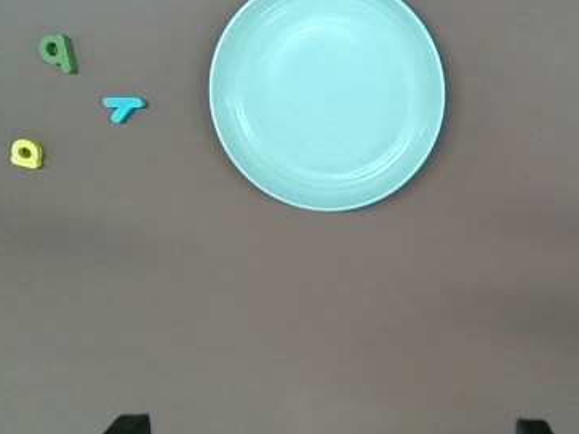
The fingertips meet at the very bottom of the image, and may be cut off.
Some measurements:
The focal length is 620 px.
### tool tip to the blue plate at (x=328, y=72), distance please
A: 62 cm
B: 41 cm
B

